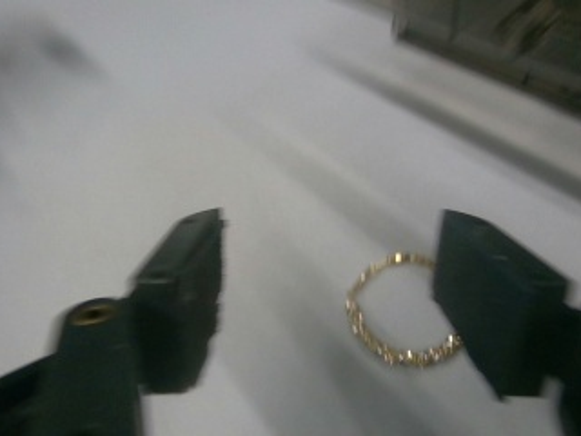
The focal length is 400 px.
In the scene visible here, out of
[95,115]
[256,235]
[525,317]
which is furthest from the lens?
[95,115]

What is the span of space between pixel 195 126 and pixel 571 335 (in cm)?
20.6

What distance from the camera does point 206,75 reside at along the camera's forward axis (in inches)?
10.07

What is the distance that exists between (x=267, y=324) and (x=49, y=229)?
0.434ft

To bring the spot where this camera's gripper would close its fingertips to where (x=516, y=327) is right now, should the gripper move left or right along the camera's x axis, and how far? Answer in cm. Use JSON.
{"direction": "right", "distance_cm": 3.0}

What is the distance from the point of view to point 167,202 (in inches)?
7.86

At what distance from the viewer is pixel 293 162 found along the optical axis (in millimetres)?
199

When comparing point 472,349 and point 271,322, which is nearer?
point 472,349

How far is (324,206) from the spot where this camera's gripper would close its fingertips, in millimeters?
70

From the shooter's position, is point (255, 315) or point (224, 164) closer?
point (255, 315)

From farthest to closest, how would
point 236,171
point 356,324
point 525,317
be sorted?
1. point 236,171
2. point 356,324
3. point 525,317

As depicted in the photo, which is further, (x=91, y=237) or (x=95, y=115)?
(x=95, y=115)

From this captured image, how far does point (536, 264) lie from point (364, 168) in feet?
0.399

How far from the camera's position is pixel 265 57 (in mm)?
255

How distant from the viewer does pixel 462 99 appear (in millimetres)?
202

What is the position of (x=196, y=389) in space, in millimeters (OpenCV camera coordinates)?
(-35, 64, 146)

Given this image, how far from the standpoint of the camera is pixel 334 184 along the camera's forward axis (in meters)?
0.186

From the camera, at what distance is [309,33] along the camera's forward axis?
26.0 centimetres

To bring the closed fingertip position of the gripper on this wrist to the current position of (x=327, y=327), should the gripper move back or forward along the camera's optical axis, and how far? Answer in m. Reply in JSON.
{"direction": "forward", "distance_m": 0.037}

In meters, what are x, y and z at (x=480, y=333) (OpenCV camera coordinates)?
(0.037, 0.023, 0.078)

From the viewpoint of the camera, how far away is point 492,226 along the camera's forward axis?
8.6 cm

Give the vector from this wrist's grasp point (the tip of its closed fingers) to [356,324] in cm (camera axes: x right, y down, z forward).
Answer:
(1.6, 3.3, 3.6)

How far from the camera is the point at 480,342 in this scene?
0.077m

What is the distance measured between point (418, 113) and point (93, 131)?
0.633 ft

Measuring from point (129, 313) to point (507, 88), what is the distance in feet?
0.684

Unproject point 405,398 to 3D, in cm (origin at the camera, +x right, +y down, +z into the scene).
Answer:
(3.8, 6.0, 13.1)

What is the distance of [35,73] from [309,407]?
313 mm
